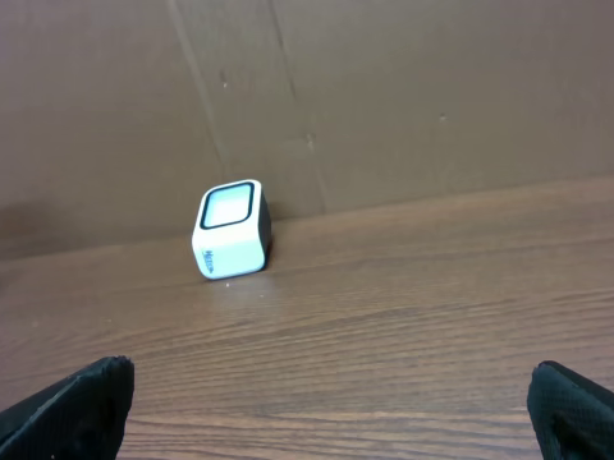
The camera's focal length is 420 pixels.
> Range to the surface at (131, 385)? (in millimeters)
101 mm
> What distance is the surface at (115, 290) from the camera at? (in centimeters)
60.5 cm
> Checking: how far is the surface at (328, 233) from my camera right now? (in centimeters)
59.1 cm
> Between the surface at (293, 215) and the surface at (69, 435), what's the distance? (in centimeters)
60.4 cm
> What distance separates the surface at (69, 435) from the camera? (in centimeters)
7.7 cm
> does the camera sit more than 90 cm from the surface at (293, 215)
No
